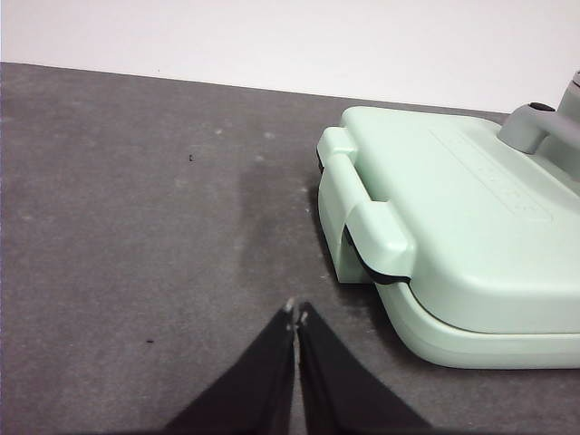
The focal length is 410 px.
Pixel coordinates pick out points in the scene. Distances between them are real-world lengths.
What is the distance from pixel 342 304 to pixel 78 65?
57.5 centimetres

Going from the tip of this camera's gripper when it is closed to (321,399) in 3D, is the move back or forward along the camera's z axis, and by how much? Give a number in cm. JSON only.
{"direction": "back", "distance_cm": 4.6}

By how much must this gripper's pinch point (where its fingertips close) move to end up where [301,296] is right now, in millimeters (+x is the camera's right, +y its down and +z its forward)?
(2, 27, 170)

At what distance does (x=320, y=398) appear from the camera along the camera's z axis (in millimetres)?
79

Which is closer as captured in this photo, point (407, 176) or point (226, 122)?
point (407, 176)

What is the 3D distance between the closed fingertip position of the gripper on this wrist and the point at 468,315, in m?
0.124

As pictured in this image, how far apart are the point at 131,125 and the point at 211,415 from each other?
482 millimetres

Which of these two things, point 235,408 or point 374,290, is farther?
point 374,290

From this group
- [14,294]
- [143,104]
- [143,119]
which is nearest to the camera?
[14,294]

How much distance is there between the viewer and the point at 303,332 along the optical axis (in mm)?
100

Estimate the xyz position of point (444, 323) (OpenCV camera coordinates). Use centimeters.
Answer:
(7.8, 5.5, 21.8)

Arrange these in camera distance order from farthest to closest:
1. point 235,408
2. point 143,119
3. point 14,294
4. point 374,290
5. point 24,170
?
point 143,119 → point 24,170 → point 374,290 → point 14,294 → point 235,408

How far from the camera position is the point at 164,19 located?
0.615m

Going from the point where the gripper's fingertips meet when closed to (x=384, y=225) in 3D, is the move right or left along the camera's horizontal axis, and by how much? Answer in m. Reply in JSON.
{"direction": "right", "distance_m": 0.051}

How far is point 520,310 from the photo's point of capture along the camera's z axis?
20.8 cm

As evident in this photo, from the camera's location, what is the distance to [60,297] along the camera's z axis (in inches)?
10.31

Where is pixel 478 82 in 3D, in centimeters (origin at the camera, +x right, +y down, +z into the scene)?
(32.5, -24.3, 73.9)

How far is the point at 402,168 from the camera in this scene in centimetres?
29.1

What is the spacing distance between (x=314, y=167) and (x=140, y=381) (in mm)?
302

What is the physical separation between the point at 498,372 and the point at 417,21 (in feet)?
1.922

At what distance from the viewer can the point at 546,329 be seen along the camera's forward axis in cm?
21.9

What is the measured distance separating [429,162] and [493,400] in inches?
6.37

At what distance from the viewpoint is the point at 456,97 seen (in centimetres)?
75.0

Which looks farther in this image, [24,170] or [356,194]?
[24,170]

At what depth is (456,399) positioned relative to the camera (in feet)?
0.797

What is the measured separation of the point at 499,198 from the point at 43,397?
11.32 inches

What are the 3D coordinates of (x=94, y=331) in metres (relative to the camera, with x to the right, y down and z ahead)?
(-0.120, 0.067, 0.245)
